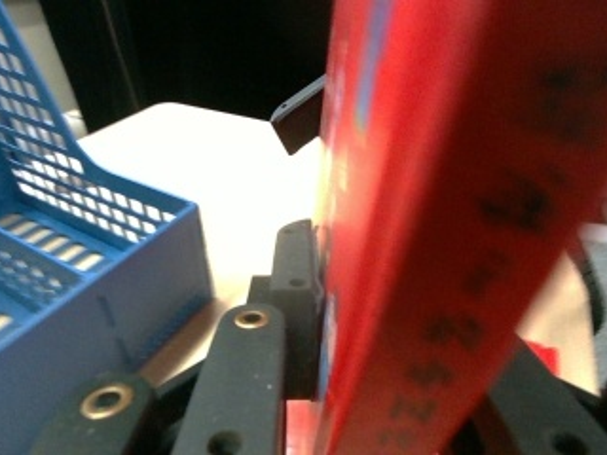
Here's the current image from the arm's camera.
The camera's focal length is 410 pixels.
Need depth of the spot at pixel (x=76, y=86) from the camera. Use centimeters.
Roughly 143.0 cm.
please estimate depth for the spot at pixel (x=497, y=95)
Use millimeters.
Roughly 31 mm.
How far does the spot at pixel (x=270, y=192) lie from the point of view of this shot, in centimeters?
Roughly 45.8 cm.
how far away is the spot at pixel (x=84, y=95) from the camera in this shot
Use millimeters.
Roughly 1457 mm.
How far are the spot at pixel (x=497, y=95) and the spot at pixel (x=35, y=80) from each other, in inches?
Roughly 14.0 in.
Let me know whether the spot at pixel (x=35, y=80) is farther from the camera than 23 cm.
Yes.
